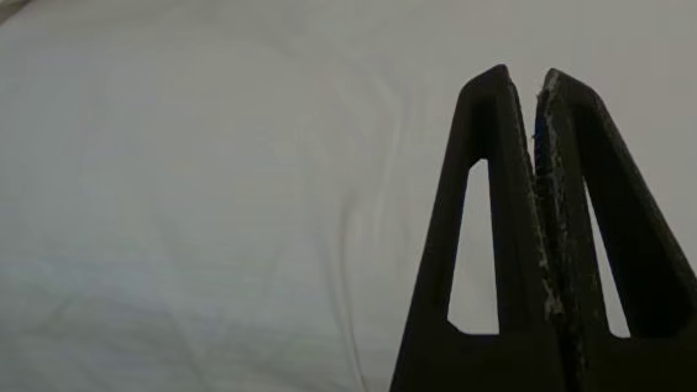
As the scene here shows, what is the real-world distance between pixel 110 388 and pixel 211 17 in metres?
0.197

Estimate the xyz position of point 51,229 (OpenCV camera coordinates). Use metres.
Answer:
(-0.130, 0.014, 0.384)

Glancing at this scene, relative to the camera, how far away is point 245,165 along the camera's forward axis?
0.377m

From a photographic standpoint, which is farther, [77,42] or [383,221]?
[77,42]

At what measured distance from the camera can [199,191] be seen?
0.375 m

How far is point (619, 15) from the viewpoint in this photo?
404mm

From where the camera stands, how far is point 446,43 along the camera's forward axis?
40.9 centimetres

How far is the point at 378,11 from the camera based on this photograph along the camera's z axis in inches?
17.10

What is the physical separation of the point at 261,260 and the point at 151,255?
5.1cm

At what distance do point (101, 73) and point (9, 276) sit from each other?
110mm

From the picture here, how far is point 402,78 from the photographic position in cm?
39.7

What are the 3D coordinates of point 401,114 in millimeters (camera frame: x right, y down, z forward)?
(26, -39, 381)

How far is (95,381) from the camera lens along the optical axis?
0.382 meters

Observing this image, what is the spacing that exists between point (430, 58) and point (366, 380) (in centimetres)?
16.5

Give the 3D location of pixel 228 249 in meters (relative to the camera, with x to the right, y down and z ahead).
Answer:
(-0.050, 0.022, 0.360)

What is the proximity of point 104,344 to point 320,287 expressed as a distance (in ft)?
0.337

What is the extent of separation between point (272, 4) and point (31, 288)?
189 millimetres

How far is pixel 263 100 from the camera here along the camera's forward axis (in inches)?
15.83

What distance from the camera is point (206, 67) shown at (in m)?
0.423
